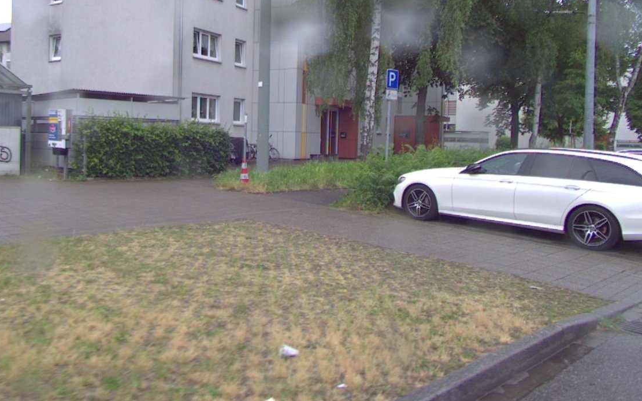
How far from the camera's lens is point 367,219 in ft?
34.4

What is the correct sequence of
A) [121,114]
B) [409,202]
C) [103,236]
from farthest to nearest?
[121,114] → [409,202] → [103,236]

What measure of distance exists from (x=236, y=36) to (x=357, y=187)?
15.4 metres

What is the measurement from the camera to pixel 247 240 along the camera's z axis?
7962 millimetres

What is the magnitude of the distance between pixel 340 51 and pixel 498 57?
1719 cm

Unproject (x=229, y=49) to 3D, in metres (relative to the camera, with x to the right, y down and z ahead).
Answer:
(-4.09, -6.50, 25.15)

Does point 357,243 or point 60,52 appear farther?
point 60,52

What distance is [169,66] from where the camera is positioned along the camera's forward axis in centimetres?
2187

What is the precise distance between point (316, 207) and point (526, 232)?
12.4ft

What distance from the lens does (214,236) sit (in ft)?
26.7

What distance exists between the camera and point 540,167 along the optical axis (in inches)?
403

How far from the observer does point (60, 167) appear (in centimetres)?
1542

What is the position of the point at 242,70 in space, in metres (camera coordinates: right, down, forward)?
(-3.65, -5.83, 26.19)

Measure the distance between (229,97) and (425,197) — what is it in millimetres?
15823

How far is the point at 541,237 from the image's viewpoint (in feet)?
33.1

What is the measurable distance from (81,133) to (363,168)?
24.7ft

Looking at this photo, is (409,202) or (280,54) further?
(280,54)

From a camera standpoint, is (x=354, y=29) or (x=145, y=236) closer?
(x=145, y=236)

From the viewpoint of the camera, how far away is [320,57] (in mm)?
17737

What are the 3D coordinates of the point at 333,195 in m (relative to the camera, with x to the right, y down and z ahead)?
(0.25, -0.12, 13.71)

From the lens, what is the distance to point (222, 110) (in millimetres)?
24971

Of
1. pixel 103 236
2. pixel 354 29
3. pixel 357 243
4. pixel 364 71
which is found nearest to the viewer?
pixel 103 236

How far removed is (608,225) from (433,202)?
110 inches
